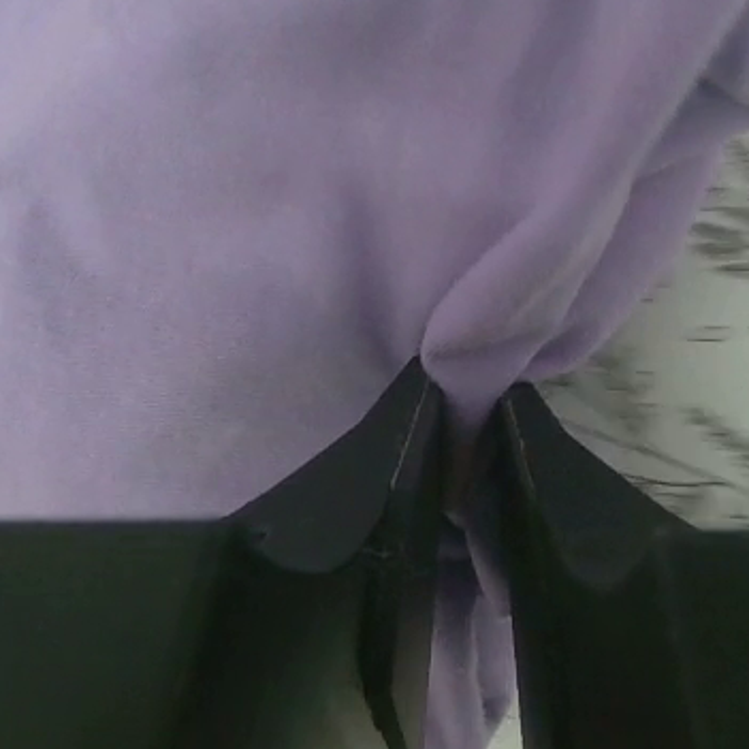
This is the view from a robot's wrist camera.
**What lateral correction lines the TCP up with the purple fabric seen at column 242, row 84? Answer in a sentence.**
The sideways correction needed to align the end effector with the purple fabric seen at column 242, row 84 is 4.2 centimetres left.

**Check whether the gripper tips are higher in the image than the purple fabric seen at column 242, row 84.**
No.

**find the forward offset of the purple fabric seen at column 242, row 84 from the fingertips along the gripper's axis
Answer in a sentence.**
For the fingertips to be even with the purple fabric seen at column 242, row 84, the arm must advance 4.4 centimetres.

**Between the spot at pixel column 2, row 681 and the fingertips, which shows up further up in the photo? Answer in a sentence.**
The fingertips are further up in the photo.

